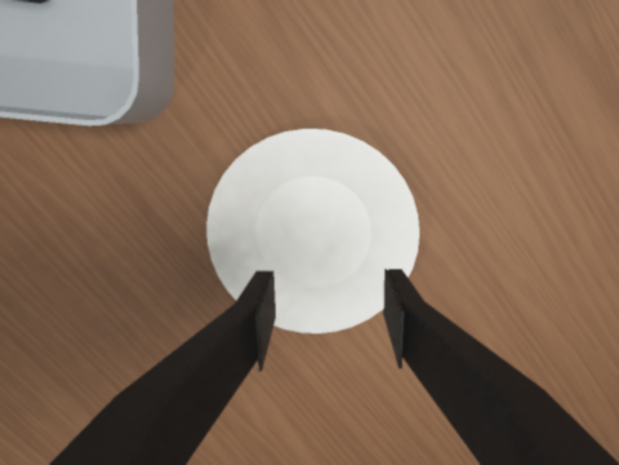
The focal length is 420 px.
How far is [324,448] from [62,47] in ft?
1.281

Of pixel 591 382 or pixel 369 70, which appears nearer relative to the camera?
pixel 369 70

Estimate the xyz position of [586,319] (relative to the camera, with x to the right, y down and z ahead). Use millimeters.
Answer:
(233, 73, 342)

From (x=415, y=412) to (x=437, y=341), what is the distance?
1.020ft

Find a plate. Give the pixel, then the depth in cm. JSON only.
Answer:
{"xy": [314, 226], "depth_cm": 33.0}

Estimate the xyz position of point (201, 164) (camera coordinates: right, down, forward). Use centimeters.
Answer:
(-8.2, -5.2, 32.6)

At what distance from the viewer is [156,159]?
0.327 metres

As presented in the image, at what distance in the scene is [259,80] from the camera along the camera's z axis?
1.006 feet

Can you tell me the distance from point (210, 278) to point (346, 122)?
16.6 centimetres

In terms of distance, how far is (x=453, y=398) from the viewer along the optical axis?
9.8 centimetres

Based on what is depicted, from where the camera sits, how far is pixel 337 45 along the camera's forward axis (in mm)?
296

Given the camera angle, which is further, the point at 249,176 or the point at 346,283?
the point at 346,283

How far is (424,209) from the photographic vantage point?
32.5 cm

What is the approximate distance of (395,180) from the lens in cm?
30.5

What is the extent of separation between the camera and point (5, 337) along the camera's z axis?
0.379 m

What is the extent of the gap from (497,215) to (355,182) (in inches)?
4.54

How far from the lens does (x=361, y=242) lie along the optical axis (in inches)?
13.03
